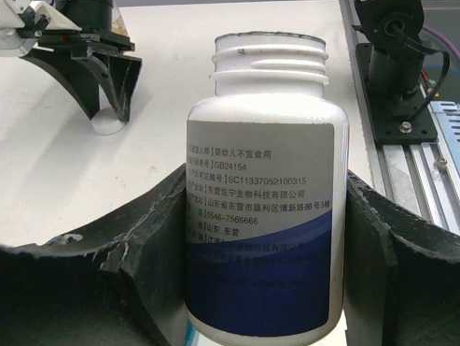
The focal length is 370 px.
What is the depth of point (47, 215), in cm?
36.7
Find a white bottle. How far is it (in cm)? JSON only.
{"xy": [269, 143], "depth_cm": 9.4}
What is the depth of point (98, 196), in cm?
38.1
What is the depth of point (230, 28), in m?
0.617
